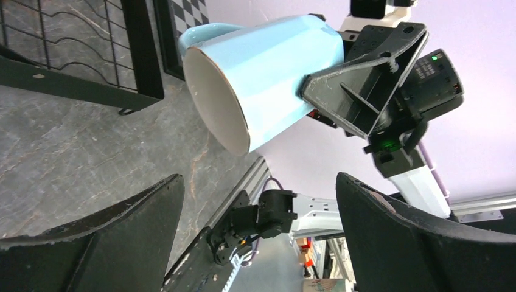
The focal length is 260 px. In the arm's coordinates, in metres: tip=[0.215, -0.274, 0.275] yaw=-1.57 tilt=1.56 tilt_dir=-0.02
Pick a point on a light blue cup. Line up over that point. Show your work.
Light blue cup: pixel (247, 64)
Spot straight below the gripper: (16, 251)
Gap right in the image ≈ -0.034 m (as if seen from straight overhead; perspective puts the point's pixel right of the landing spot)
Gap up in the image ≈ 0.059 m
Image right, in the arm's axes = (cos(yaw), sin(yaw)) = (cos(-1.57), sin(-1.57)) = (0.001, -1.000)
Image up, in the arm's axes = (-sin(yaw), cos(yaw)) = (1.000, 0.001)
Move = gap right * image right + gap up * image up = -0.034 * (0.001, -1.000) + 0.059 * (1.000, 0.001) = (0.059, 0.034) m
Target = tip + move = (0.215, -0.274) + (0.059, 0.034) = (0.274, -0.240) m
Length of the move = sqrt(0.059^2 + 0.034^2) = 0.068 m
Lined up already (within 0.02 m)? 0.068 >= 0.02, so no
